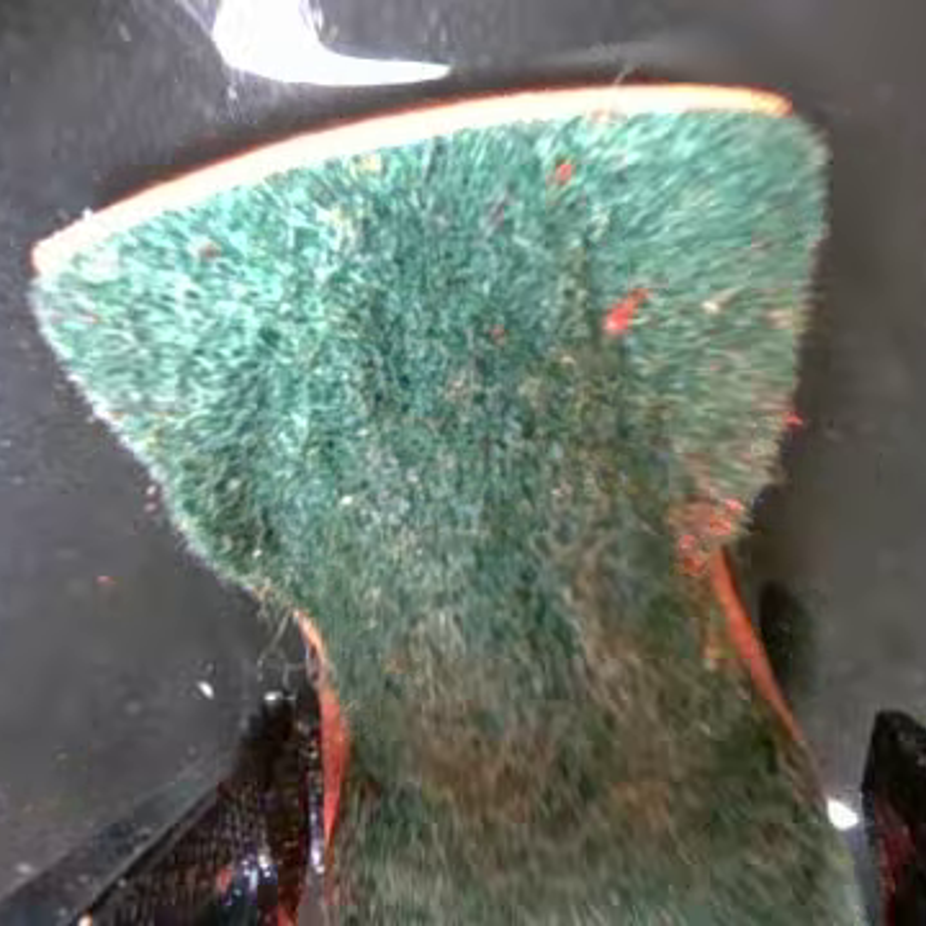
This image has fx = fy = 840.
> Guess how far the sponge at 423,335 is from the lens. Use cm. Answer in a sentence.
By my estimate, the sponge at 423,335 is 7.9 cm from the camera.
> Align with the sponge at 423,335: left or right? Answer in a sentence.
Aligning the TCP with the sponge at 423,335 requires a shift to the left.
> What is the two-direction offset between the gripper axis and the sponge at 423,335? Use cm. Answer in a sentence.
To center the sponge at 423,335 on the tool axis, the gripper moves 1.5 cm left and 4.8 cm up.
